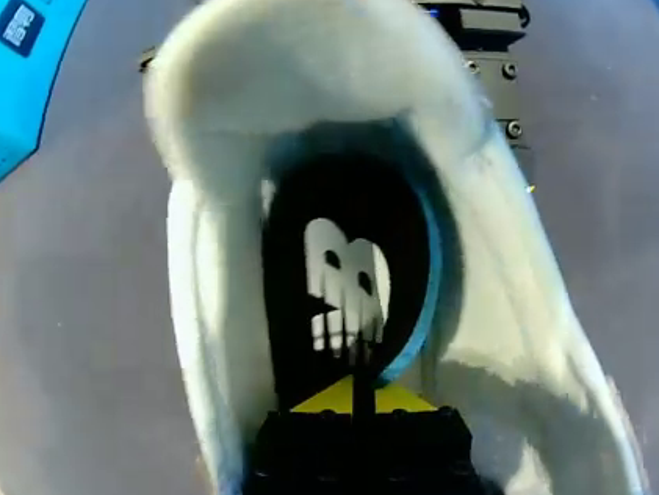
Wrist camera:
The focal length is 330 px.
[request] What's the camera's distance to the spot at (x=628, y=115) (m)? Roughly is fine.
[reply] About 0.13 meters.
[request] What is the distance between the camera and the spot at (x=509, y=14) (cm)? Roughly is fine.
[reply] About 7 centimeters.
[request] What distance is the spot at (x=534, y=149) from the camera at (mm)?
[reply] About 138 millimeters.
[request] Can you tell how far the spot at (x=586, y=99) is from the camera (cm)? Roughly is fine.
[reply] About 14 centimeters.
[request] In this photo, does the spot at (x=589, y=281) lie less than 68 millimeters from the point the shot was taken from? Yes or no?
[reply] No.
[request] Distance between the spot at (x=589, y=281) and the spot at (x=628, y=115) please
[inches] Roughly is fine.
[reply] About 5 inches.
